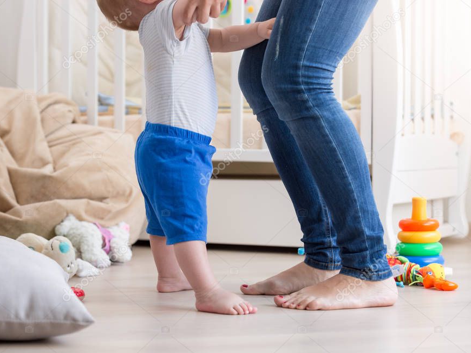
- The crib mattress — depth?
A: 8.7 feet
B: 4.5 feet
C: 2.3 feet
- A
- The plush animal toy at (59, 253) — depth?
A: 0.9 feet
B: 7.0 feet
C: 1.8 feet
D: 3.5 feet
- B
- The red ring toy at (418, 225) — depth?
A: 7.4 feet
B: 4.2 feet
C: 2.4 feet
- A
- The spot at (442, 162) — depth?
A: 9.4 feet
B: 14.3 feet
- A
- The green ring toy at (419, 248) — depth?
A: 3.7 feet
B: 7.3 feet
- B
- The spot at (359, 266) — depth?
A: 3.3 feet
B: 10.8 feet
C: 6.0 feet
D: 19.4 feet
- C
